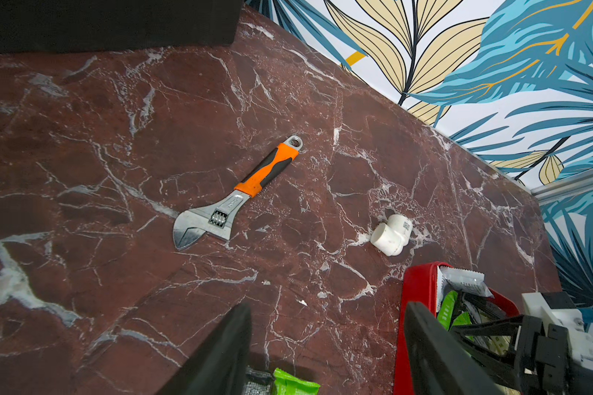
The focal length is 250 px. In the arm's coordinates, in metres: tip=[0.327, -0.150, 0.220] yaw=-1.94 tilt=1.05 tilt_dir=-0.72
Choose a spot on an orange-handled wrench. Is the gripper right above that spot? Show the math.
Orange-handled wrench: pixel (242, 198)
Where the gripper would land: (222, 313)
Offset right in the picture ~ 0.000 m
Offset up in the picture ~ 0.114 m
Picture right, in the arm's axes = (cos(yaw), sin(yaw)) = (cos(-1.94), sin(-1.94)) = (-0.361, -0.933)
Picture up, in the arm's axes = (-sin(yaw), cos(yaw)) = (0.933, -0.361)
Move = offset right * picture right + offset up * picture up = 0.000 * (-0.361, -0.933) + 0.114 * (0.933, -0.361) = (0.106, -0.041) m
Target = tip + move = (0.327, -0.150) + (0.106, -0.041) = (0.433, -0.191) m
Distance to move = sqrt(0.106**2 + (-0.041)**2) = 0.114 m
Lined up (within 0.02 m)? 0.114 >= 0.02, so no
